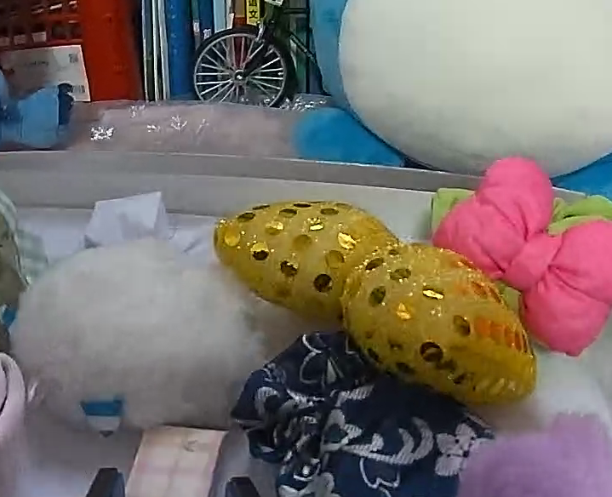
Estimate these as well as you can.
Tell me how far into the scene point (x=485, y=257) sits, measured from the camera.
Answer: 0.193 meters
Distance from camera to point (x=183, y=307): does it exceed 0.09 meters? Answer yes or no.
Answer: Yes
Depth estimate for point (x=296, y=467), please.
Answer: 0.153 meters
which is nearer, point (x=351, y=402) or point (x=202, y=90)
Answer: Point (x=351, y=402)
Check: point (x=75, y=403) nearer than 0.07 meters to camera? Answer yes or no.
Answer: No
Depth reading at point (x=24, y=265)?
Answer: 0.203 meters
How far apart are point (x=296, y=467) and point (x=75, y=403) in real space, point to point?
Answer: 0.071 meters
